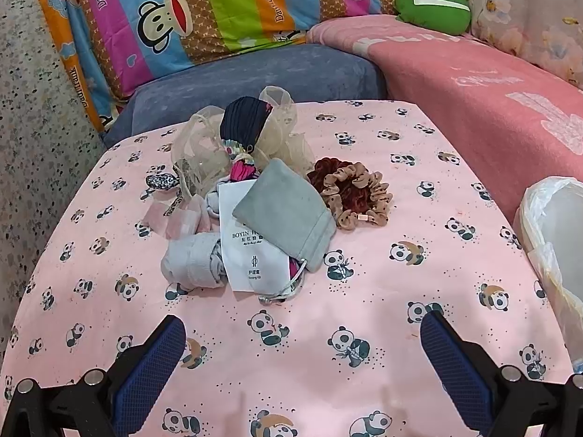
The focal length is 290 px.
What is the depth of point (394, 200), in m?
0.33
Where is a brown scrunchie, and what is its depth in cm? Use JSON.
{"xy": [350, 191], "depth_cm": 30.5}
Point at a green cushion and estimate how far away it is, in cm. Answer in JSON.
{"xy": [428, 9], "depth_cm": 87.2}
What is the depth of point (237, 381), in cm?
20.5
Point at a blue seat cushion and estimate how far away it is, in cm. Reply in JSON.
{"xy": [314, 72], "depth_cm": 71.9}
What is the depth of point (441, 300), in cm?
23.7
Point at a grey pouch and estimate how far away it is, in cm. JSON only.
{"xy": [282, 207], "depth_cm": 26.7}
